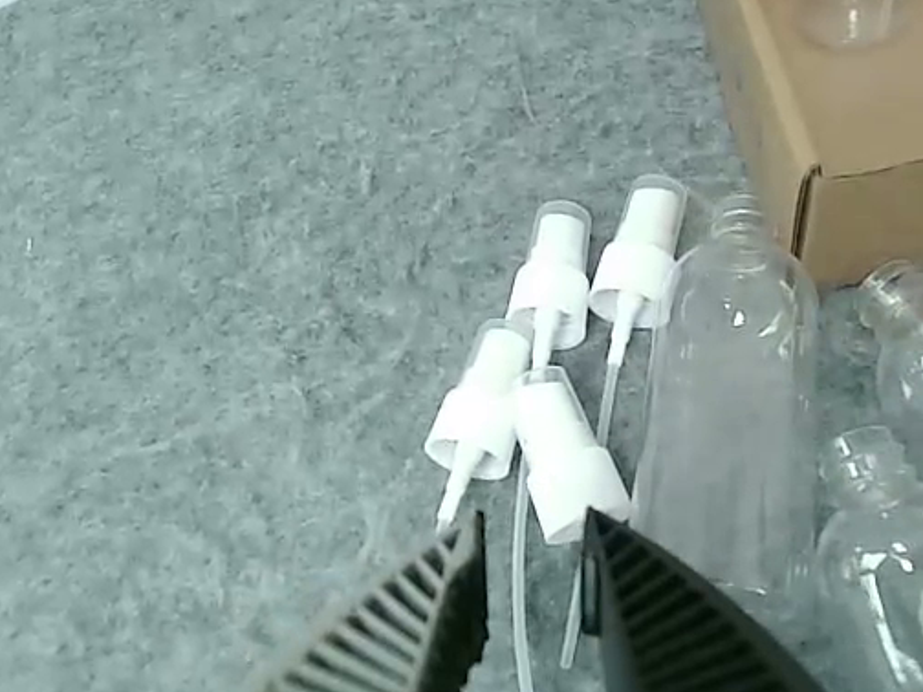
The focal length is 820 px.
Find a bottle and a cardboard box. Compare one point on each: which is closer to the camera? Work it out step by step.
Bottle: pixel (720, 486), depth ≈ 20.5 cm
Cardboard box: pixel (863, 125), depth ≈ 27.0 cm
Compare the depths: 20.5 < 27.0
Answer: bottle
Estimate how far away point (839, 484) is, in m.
0.202
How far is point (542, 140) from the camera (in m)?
0.280
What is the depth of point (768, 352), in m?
0.218
